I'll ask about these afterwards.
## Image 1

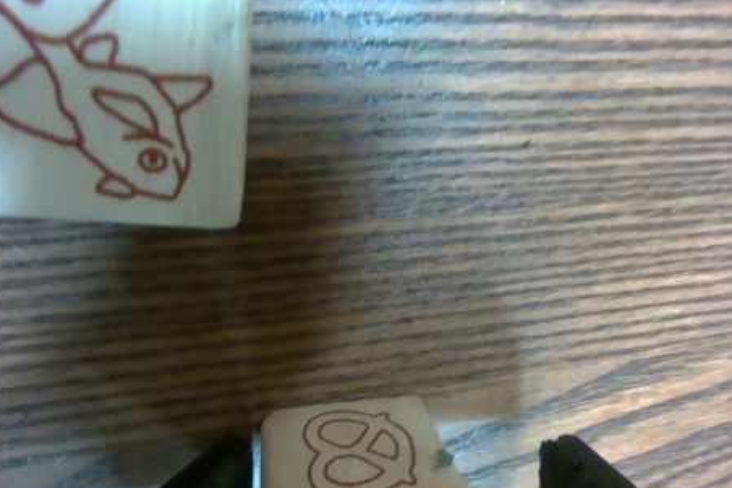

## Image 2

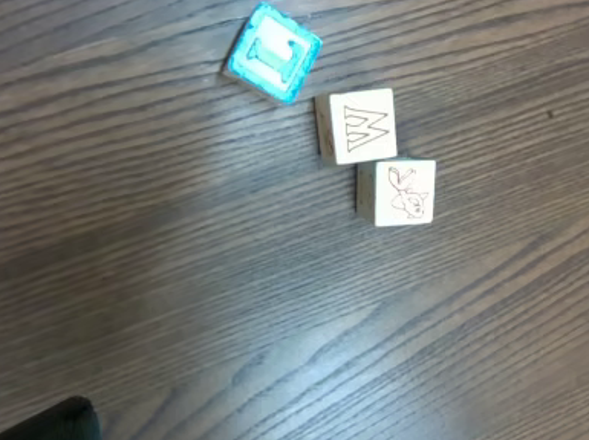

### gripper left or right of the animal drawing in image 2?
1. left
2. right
1

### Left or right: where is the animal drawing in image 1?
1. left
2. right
1

